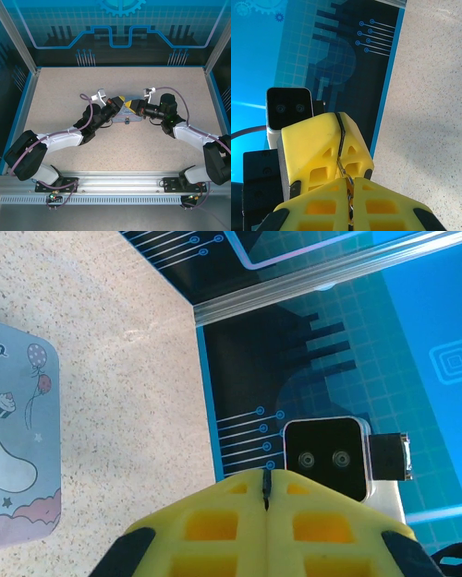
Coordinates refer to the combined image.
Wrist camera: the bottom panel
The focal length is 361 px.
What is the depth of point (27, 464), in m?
0.212
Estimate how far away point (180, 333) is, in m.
0.685
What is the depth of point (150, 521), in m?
0.066
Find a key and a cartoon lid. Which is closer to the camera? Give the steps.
Key: at (265, 488), depth ≈ 7.9 cm
Cartoon lid: at (3, 441), depth ≈ 20.1 cm
Comparison: 7.9 < 20.1
Closer: key
